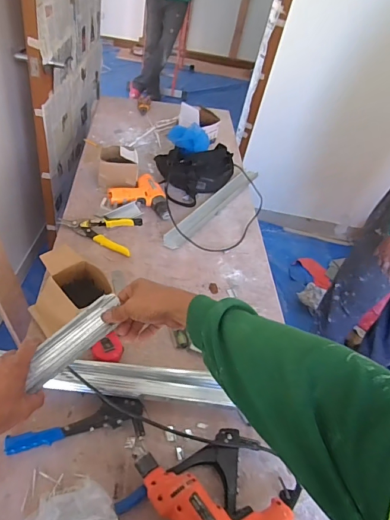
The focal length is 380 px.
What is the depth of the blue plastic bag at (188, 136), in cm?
128.3
